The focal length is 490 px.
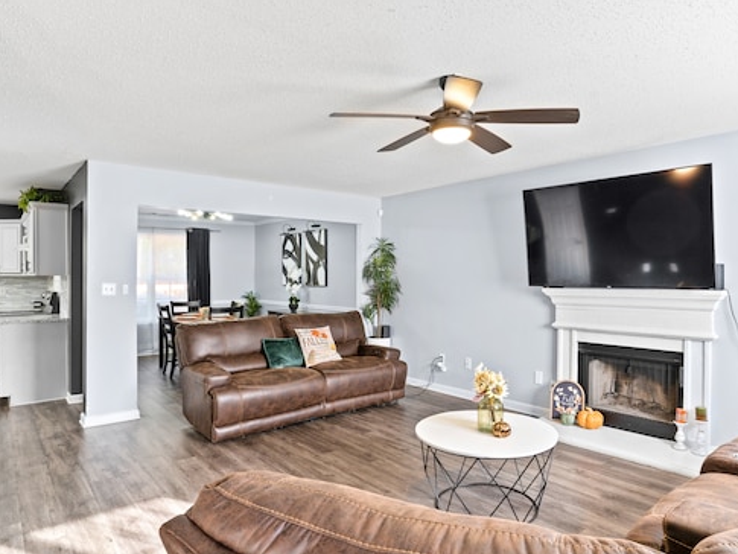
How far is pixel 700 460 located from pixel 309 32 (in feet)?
12.4

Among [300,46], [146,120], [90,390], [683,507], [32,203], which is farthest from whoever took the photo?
[32,203]

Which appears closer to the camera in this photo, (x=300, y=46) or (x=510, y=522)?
(x=510, y=522)

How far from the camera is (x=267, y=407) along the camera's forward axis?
4.30 m

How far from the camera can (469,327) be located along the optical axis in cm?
548

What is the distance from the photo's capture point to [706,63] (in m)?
2.34

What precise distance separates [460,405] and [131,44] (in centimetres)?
430

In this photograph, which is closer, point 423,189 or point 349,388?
point 349,388

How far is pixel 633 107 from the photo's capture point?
2991 mm

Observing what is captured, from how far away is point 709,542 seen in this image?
743mm

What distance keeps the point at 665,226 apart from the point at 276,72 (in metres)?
2.99

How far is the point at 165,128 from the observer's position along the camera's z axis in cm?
366

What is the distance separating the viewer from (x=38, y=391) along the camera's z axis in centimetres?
566

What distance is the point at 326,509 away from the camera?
2.61 feet

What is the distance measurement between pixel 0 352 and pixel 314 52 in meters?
5.13

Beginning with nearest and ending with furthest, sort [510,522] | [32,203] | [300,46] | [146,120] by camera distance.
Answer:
1. [510,522]
2. [300,46]
3. [146,120]
4. [32,203]

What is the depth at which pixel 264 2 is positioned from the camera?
197 cm

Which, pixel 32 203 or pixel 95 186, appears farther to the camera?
pixel 32 203

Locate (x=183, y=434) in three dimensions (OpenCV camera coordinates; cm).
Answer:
(-161, 137, 442)

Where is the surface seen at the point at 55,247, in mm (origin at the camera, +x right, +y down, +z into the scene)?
(-3517, -339, 5805)

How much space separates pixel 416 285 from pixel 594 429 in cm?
279

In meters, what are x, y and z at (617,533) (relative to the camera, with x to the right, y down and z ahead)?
(1.33, 1.37, 2.51)

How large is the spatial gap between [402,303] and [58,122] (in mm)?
4135
